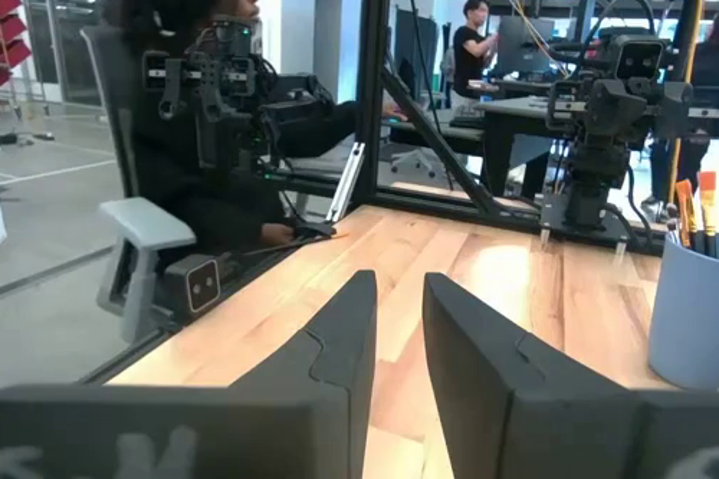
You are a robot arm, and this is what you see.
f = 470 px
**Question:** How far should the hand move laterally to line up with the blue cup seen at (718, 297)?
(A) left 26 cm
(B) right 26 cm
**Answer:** B

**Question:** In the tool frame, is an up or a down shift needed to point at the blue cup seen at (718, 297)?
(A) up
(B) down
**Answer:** B

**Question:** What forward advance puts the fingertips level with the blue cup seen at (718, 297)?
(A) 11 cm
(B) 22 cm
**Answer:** B

